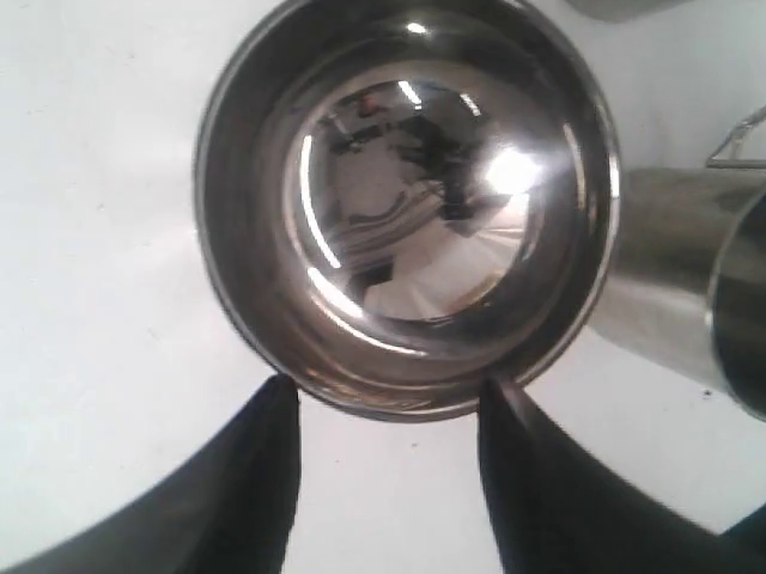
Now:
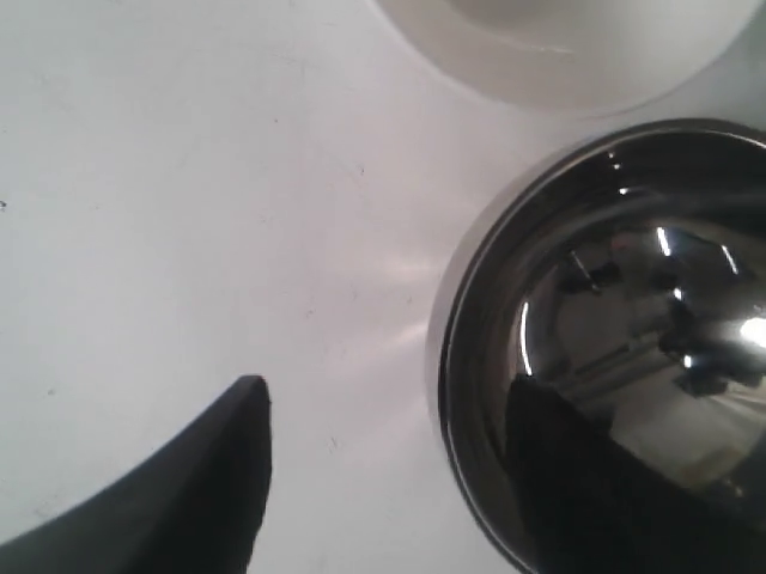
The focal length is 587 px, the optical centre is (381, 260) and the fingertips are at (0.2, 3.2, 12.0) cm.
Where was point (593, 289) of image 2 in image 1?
[353, 148]
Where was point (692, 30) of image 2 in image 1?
out of view
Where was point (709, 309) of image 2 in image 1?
[460, 151]
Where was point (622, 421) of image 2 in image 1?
[406, 266]
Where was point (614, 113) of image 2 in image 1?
out of view
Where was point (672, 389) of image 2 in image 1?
[446, 232]
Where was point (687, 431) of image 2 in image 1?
[460, 266]
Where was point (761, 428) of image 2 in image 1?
[514, 250]
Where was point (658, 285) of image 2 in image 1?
[415, 135]
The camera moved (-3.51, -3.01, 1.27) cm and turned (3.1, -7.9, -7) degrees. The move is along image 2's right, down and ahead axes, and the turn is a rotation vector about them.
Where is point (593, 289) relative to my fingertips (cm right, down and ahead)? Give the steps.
Match in image 1: (353, 148)
Lens distortion: small
With the camera's turn undone = (353, 148) rotated by (-3.1, 7.9, 7) degrees = (446, 183)
Parallax in x = 446 - 593 = -147 px
Pixels from centre = 446 - 381 = 65 px
Depth = (focal length * move right - pixels from centre * move ahead) / parallax = (587 * (-3.51) - 65 * 1.27) / (-147) = (-2060.37 - 82.55) / (-147) = -2142.92 / (-147) = 14.6 cm
Right of the camera = (x - centre x) * depth / focal length = (593 - 381) * 14.6 / 587 = 5.3 cm
Down from the camera = (y - centre y) * depth / focal length = (289 - 260) * 14.6 / 587 = 0.7 cm
Offset = (right, down, depth) - fingertips = (5.3, 0.7, 14.6) - (0.2, 3.2, 12.0) = (5.1, -2.5, 2.6) cm
Between the fingers? no
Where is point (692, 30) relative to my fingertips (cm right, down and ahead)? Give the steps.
Match in image 1: out of view, so can't triangulate
Depth ~ 15.1 cm
Right of the camera ~ 7.9 cm
Down from the camera ~ -5.8 cm
Offset = (right, down, depth) - fingertips = (7.9, -5.8, 15.1) - (0.2, 3.2, 12.0) = (7.7, -9.0, 3.1) cm
Between the fingers? no
